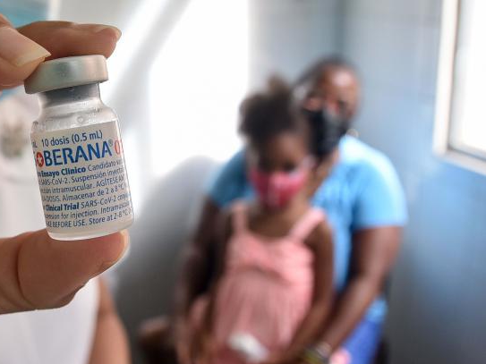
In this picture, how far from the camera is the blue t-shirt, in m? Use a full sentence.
Relative to the camera, the blue t-shirt sits at a depth of 1.83 m.
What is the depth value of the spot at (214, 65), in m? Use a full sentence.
The distance between the camera and the spot at (214, 65) comes out to 2.00 m.
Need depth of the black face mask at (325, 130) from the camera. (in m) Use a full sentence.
From where the picture was taken, the black face mask at (325, 130) is about 1.79 m away.
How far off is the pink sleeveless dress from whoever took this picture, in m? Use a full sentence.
From where the picture was taken, the pink sleeveless dress is about 1.79 m away.
